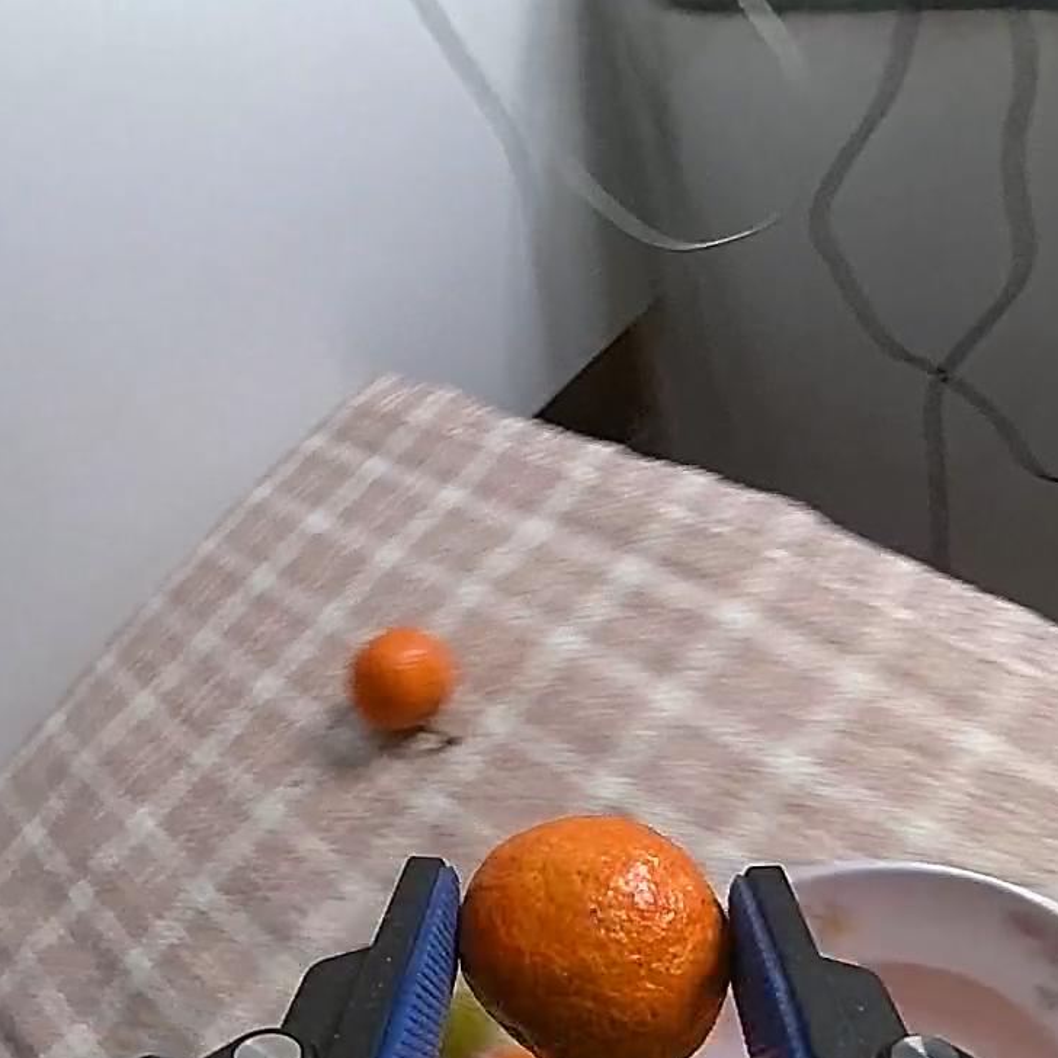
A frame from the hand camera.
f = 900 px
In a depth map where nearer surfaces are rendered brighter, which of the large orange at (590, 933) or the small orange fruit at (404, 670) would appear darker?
the small orange fruit
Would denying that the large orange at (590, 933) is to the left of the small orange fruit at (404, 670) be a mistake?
no
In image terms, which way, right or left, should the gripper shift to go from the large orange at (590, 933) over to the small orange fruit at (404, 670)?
left
